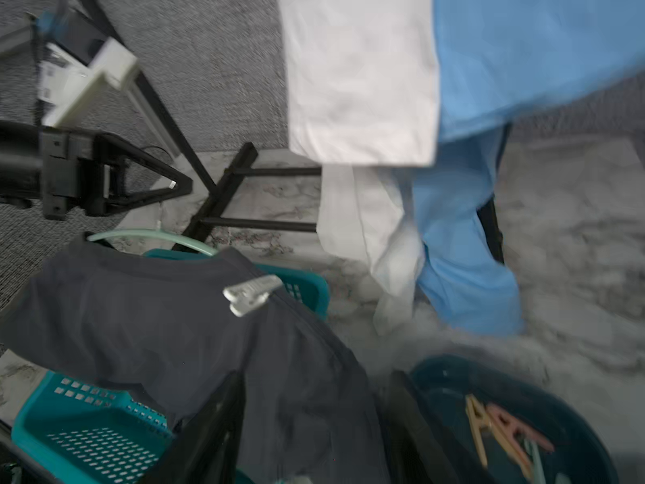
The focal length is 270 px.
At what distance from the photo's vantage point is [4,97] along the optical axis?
0.553 metres

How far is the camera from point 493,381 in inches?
11.36

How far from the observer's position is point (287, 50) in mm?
157

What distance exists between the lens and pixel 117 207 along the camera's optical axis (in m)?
0.240

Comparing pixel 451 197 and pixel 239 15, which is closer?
pixel 451 197

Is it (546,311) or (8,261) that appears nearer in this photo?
(546,311)

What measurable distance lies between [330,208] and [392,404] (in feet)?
1.304

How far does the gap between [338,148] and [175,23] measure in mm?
754

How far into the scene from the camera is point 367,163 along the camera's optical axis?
15.0 centimetres

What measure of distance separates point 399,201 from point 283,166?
0.481 m

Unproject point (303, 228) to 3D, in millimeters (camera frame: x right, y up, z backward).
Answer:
(-40, 27, -555)

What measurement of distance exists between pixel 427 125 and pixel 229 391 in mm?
127

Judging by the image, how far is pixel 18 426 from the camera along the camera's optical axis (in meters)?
0.321

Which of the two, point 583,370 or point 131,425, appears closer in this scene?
point 583,370

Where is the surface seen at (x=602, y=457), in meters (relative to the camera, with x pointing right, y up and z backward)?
(0.228, -0.164, -0.230)

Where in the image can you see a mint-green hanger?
[151, 233]

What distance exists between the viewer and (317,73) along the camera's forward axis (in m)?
0.146

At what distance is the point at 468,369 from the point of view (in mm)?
296
